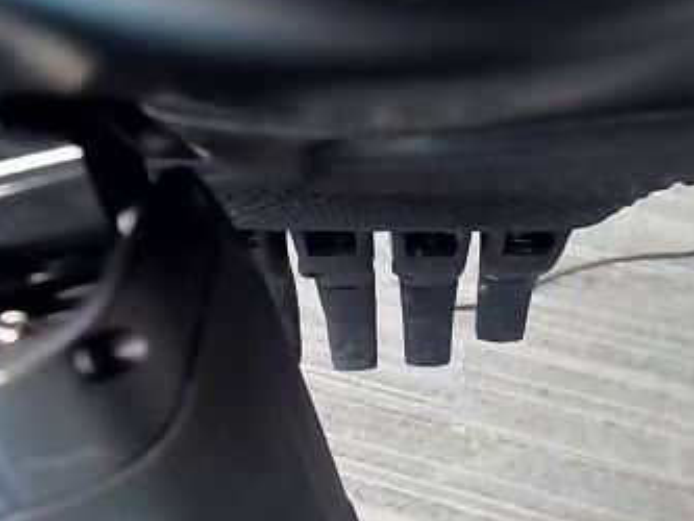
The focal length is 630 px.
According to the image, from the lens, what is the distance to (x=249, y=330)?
6.5 centimetres

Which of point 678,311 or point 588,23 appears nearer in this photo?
point 588,23

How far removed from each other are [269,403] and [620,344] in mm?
607

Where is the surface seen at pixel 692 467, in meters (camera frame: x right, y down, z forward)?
(0.330, 0.198, 0.563)

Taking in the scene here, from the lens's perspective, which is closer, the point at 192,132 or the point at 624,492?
the point at 192,132

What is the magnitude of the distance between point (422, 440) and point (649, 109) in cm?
60.1

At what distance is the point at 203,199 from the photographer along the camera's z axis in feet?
0.223

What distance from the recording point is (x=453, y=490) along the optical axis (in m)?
0.611

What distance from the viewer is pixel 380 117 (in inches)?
2.36

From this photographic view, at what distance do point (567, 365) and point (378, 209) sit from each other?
0.580 m

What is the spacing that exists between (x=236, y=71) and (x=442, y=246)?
74 millimetres

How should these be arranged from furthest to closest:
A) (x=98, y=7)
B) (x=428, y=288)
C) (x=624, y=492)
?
(x=624, y=492) → (x=428, y=288) → (x=98, y=7)

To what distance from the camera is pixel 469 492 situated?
0.606 meters

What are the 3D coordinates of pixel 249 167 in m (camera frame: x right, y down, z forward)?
(-0.010, -0.010, 0.071)

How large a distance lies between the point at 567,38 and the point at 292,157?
0.096 feet

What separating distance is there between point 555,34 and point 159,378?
44 millimetres

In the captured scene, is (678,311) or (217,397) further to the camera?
(678,311)

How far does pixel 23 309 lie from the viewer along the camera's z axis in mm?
54

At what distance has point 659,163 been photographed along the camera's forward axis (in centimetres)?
6.9

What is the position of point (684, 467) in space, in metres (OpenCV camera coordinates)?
(0.323, 0.198, 0.565)

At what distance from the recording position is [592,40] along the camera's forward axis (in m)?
0.054

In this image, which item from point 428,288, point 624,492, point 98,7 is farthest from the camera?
point 624,492

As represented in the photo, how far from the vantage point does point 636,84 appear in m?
0.058
